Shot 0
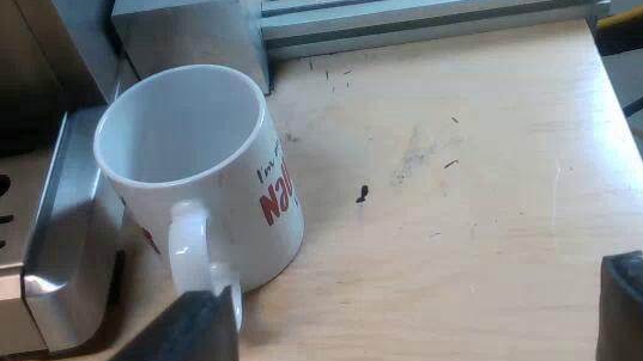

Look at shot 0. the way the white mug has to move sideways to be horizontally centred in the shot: right.
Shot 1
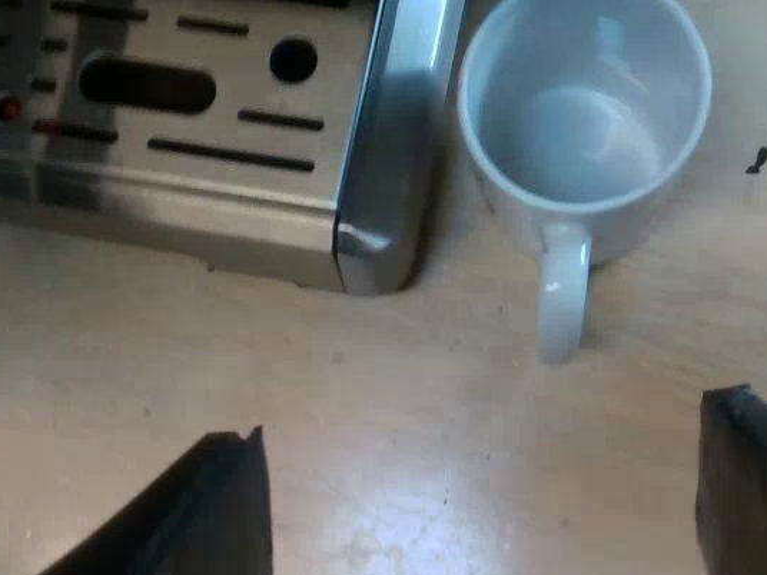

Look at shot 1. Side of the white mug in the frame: right.
